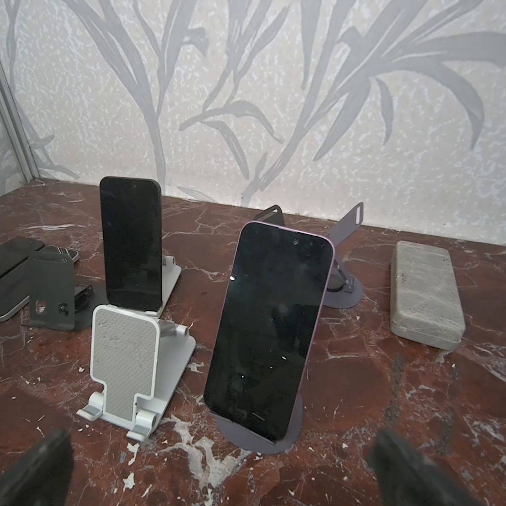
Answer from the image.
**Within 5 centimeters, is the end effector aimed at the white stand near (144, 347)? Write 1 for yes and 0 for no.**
0

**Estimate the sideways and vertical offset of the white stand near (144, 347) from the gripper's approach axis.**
It's 6.4 centimeters to the left and 7.6 centimeters down.

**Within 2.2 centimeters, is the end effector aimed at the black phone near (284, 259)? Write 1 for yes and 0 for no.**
0

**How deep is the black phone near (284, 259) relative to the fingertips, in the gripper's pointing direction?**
The black phone near (284, 259) is 13.7 centimeters ahead.

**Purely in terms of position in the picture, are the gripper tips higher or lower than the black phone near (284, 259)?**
The gripper tips are lower in the picture.

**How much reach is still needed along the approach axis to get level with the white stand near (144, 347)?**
Something like 13.3 centimeters.

